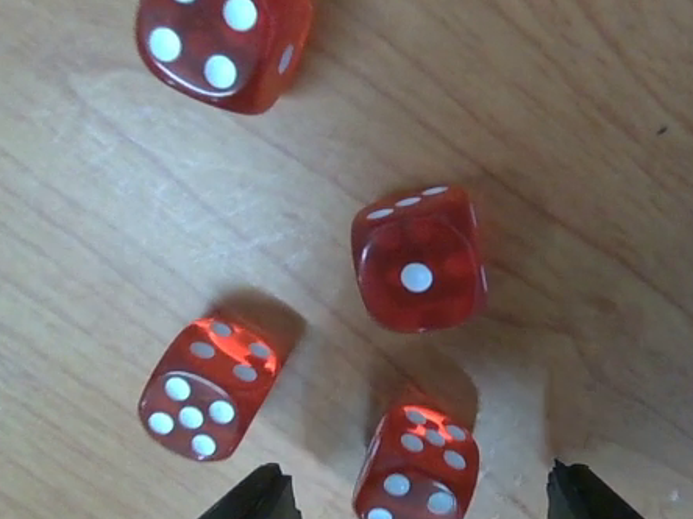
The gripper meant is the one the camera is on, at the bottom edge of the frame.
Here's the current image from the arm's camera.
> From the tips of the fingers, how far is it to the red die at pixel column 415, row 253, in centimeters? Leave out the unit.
4.2
